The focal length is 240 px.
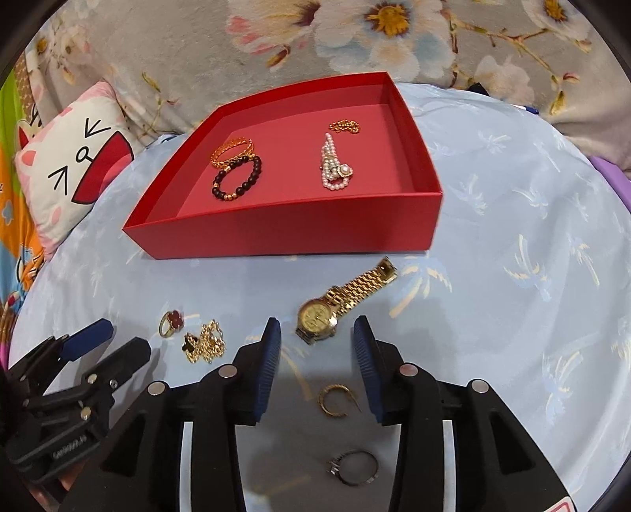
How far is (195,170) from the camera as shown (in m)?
0.253

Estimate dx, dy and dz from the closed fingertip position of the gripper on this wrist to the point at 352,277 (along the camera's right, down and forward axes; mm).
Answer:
(21, -29, 22)

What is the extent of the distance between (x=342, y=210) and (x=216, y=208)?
0.148 m

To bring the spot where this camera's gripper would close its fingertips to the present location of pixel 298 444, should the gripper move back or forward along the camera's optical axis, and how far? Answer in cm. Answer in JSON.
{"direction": "back", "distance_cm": 3.3}

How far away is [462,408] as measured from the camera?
2.38 inches

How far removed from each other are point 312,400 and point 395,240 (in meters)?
0.101

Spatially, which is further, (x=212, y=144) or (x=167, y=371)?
(x=212, y=144)

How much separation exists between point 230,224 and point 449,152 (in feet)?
0.742

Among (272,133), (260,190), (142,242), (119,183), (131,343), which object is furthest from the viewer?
(119,183)

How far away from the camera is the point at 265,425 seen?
0.341ft

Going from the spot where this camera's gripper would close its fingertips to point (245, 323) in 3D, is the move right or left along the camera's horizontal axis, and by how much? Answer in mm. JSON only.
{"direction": "left", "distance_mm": 45}

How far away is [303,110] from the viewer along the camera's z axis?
0.286 meters

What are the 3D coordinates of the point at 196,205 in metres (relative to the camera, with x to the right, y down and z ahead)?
(-0.126, -0.062, 0.229)

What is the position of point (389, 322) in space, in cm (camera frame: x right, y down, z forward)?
(4.0, 3.2, 12.9)

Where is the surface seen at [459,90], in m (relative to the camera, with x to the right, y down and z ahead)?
(0.242, -0.298, 0.282)

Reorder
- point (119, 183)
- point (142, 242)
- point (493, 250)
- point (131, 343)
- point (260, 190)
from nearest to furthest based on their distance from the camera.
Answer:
1. point (131, 343)
2. point (493, 250)
3. point (142, 242)
4. point (260, 190)
5. point (119, 183)

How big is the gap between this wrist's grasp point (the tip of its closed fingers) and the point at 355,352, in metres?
0.023

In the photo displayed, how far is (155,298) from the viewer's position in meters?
0.170

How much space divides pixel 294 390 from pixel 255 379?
4.6 centimetres

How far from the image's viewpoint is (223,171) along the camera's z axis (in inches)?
9.58

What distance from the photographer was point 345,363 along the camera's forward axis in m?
0.120

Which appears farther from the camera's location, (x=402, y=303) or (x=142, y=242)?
(x=142, y=242)

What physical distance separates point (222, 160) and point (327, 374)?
10.61 inches

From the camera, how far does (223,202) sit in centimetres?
22.0

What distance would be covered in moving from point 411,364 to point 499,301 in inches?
3.56

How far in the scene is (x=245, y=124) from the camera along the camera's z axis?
30.7 centimetres
